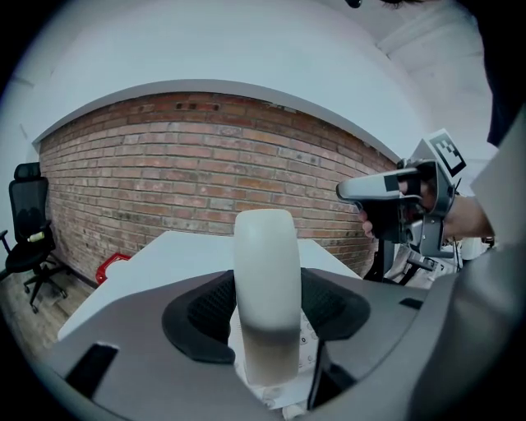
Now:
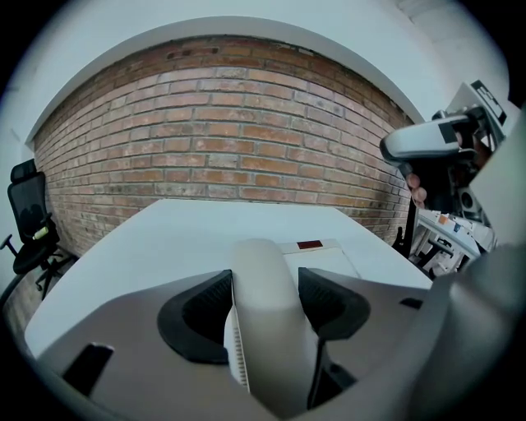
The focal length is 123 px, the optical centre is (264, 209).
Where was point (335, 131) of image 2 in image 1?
[311, 178]
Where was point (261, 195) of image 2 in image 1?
hidden
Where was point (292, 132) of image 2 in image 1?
[276, 182]
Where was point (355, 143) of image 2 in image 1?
[329, 186]
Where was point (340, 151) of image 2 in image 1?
[316, 194]
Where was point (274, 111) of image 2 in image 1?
[262, 166]
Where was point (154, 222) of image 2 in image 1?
[166, 252]
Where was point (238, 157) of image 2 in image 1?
[233, 202]
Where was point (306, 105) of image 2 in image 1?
[287, 159]
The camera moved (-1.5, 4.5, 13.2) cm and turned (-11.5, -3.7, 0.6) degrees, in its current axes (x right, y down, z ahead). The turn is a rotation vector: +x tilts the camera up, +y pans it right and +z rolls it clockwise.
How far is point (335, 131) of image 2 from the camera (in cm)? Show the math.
Same point in image 1: (311, 178)
Lens distortion: too large to triangulate
Estimated depth: about 44.4 cm
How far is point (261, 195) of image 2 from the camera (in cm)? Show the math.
Same point in image 1: hidden, so can't triangulate
Estimated depth: about 50.8 cm
